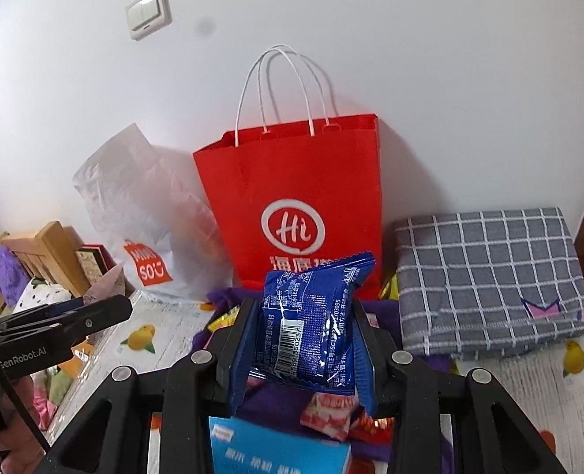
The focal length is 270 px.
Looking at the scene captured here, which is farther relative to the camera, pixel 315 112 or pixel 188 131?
pixel 188 131

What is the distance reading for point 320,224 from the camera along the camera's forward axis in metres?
0.331

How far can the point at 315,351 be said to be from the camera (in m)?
0.096

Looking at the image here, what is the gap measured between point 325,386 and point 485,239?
39.7 cm

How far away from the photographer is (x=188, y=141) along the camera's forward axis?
0.427 meters

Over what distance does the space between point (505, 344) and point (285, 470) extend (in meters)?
0.295

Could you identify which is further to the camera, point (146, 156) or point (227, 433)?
point (146, 156)

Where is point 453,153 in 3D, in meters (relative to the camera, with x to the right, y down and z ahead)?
(0.239, -0.125, 0.339)

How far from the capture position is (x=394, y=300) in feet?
1.194

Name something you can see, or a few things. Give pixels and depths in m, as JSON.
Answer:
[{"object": "purple cloth", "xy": [385, 315], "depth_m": 0.355}, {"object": "blue snack packet", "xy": [314, 329], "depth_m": 0.100}]

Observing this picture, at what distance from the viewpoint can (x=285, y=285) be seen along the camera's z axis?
114 millimetres

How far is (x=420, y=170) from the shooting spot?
0.371 metres

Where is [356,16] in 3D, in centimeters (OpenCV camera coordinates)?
(8.0, -28.6, 25.9)

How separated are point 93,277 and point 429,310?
0.958 meters

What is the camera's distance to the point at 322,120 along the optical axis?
353 mm

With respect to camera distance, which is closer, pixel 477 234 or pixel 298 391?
pixel 298 391

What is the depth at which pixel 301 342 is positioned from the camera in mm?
100

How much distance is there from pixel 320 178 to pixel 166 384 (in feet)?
0.878
